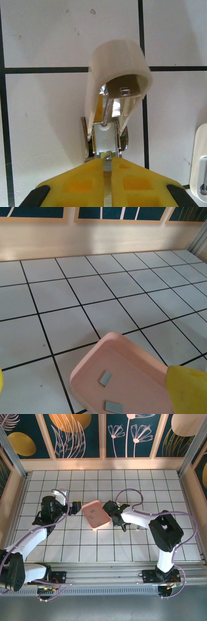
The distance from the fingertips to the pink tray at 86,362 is 19.8 cm.
